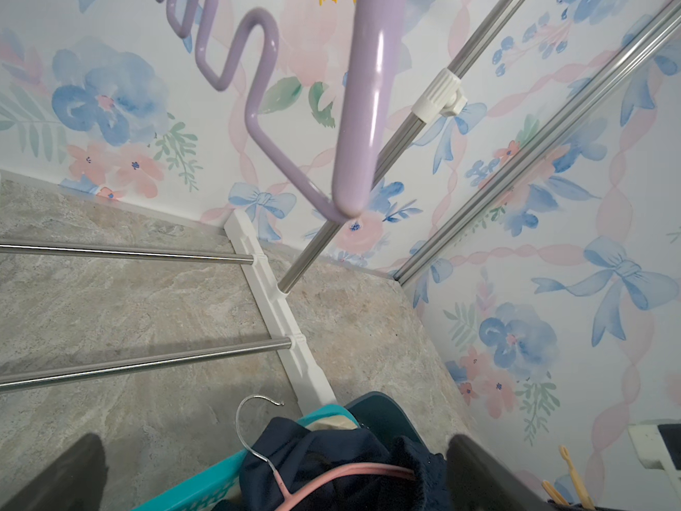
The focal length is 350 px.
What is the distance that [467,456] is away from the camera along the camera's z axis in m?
0.089

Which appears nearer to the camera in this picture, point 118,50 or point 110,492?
point 110,492

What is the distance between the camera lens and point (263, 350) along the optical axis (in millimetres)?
489

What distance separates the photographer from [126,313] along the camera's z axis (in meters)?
0.409

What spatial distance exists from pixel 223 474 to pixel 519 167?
0.844m

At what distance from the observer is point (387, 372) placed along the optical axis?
69.6 centimetres

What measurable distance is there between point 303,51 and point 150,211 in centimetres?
35.0

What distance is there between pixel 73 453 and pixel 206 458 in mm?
351

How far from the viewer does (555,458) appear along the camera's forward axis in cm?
73.2

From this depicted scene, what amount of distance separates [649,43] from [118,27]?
91.3cm

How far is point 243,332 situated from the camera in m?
0.518

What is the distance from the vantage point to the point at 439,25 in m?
0.584

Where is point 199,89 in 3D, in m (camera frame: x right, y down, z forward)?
(-0.213, -0.233, 0.487)

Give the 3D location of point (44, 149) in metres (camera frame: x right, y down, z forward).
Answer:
(-0.434, -0.146, 0.441)

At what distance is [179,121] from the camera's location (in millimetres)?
506

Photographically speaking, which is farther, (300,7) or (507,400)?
(507,400)

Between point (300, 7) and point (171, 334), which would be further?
point (300, 7)
